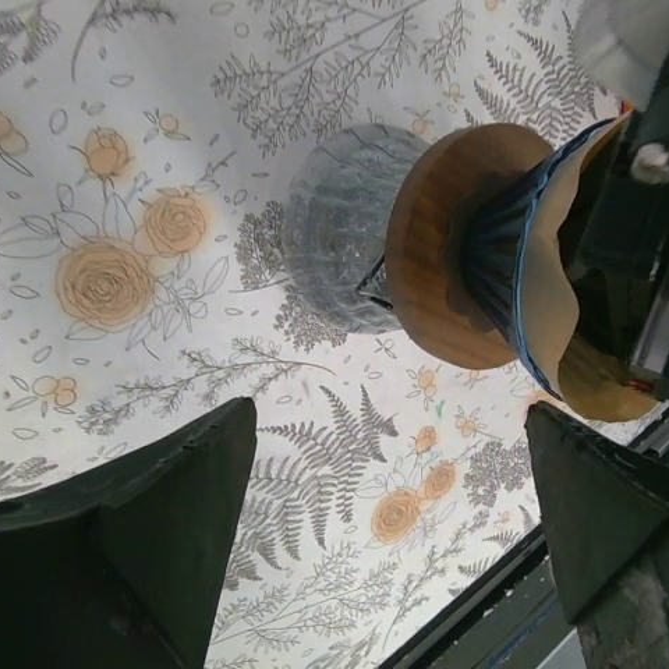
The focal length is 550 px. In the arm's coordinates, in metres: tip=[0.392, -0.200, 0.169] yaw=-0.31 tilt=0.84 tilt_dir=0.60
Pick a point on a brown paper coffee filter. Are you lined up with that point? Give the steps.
Brown paper coffee filter: at (586, 377)
Where the gripper would land if it went straight down: (216, 315)
Offset right in the picture ≈ 0.058 m
Offset up in the picture ≈ 0.005 m (as if seen from straight overhead; perspective puts the point's pixel below the landing spot)
Picture right, in the arm's axes = (cos(yaw), sin(yaw)) = (cos(-0.31), sin(-0.31)) = (0.952, -0.305)
Picture up, in the arm's axes = (-sin(yaw), cos(yaw)) = (0.305, 0.952)
Move = offset right · picture right + offset up · picture up = 0.058 · (0.952, -0.305) + 0.005 · (0.305, 0.952) = (0.057, -0.013) m
New position = tip + move = (0.392, -0.200) + (0.057, -0.013) = (0.449, -0.213) m
Length of the move = √(0.057² + (-0.013)²) = 0.058 m
Lined up (within 0.02 m)? 0.058 ≥ 0.02, so no
